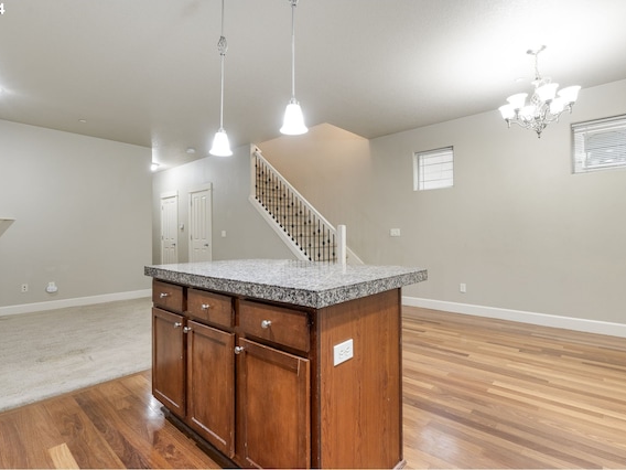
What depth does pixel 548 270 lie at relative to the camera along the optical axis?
4114mm

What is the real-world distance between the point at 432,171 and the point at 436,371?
3.24 metres

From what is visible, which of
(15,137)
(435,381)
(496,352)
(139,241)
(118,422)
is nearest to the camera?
(118,422)

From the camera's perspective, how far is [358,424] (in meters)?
1.35

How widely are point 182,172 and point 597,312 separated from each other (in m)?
7.84

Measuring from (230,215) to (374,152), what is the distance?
296 centimetres

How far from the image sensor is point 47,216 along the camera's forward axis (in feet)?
16.5

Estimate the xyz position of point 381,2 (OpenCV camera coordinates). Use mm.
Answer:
(487, -1650, 2350)

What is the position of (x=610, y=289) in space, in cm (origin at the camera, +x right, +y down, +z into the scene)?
(332, 61, 375)

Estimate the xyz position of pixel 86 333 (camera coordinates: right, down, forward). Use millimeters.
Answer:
(-2625, 1140, 3769)

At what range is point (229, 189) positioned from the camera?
6.46 metres

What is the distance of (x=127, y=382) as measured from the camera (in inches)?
102

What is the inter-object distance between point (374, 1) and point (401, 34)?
0.48m

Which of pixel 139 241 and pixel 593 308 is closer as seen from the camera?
pixel 593 308

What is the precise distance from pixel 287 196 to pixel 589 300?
15.0ft

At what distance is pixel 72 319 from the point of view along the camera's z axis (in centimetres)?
441

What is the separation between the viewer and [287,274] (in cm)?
162

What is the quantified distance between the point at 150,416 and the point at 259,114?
371 cm

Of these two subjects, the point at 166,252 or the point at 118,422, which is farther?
the point at 166,252

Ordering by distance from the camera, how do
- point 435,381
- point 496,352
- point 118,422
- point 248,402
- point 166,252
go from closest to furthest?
1. point 248,402
2. point 118,422
3. point 435,381
4. point 496,352
5. point 166,252

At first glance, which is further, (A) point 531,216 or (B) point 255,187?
(B) point 255,187

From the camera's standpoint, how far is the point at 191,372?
1791mm

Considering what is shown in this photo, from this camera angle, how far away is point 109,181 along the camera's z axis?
5692 millimetres
